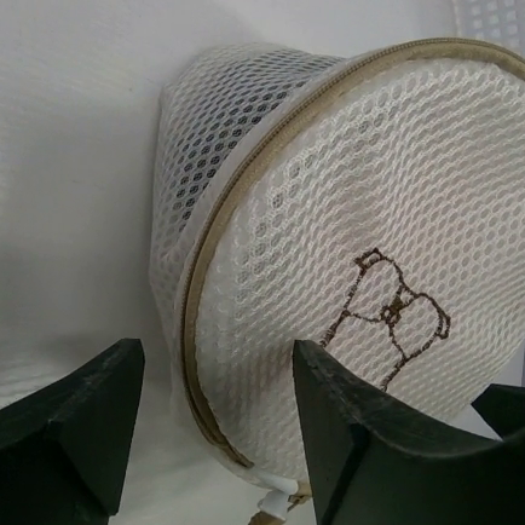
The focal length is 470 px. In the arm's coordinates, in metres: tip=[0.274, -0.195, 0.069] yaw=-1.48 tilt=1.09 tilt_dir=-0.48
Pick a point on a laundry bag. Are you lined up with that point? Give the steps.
Laundry bag: pixel (373, 206)
Spot straight below the gripper: (217, 348)
Offset right in the image ≈ 0.029 m
Offset up in the image ≈ 0.044 m
Image right, in the arm's axes = (cos(yaw), sin(yaw)) = (cos(-1.48), sin(-1.48)) = (0.091, -0.996)
Image up, in the arm's axes = (-sin(yaw), cos(yaw)) = (0.996, 0.091)
Move = offset right × image right + offset up × image up = 0.029 × (0.091, -0.996) + 0.044 × (0.996, 0.091) = (0.046, -0.025) m
Target = tip + move = (0.274, -0.195) + (0.046, -0.025) = (0.320, -0.220) m
Length of the move = √(0.046² + (-0.025)²) = 0.052 m
Lined up (within 0.02 m)? 0.052 ≥ 0.02, so no
